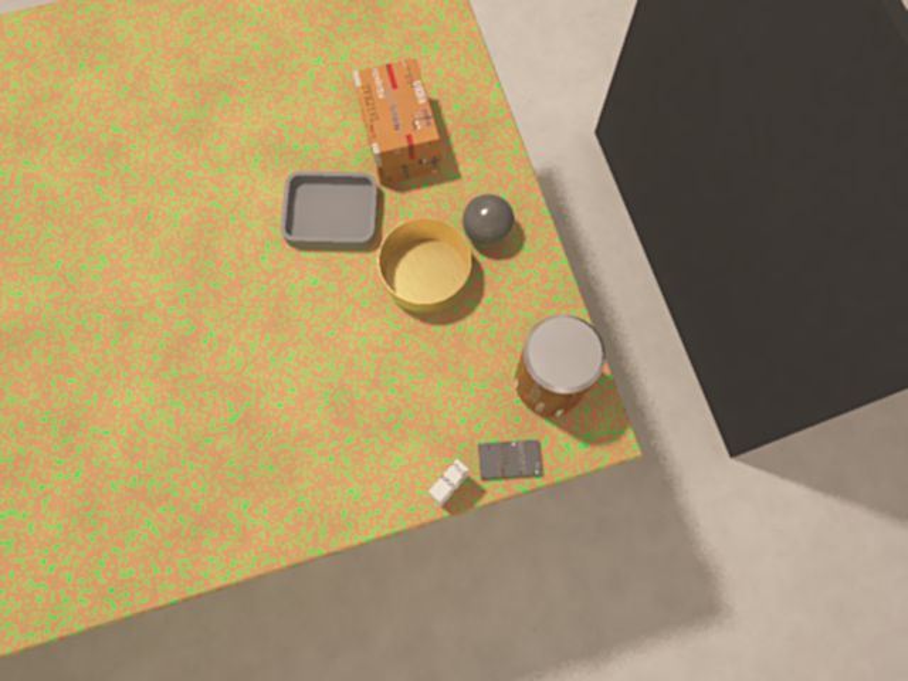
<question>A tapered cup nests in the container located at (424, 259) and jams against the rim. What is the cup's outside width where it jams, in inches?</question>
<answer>4</answer>
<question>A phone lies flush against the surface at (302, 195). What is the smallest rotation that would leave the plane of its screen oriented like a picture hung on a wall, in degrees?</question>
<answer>90</answer>
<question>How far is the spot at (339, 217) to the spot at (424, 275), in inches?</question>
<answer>5</answer>
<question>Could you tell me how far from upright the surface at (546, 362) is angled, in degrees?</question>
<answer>90</answer>
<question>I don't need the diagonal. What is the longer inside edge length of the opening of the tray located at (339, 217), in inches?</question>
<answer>4</answer>
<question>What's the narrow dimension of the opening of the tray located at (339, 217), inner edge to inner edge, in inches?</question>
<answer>3</answer>
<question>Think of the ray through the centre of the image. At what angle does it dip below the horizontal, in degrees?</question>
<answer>73</answer>
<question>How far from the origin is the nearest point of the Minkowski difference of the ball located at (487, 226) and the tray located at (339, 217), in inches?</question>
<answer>4</answer>
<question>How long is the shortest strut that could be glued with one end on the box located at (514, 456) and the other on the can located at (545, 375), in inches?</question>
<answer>1</answer>
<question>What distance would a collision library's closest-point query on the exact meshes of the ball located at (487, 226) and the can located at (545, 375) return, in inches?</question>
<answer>5</answer>
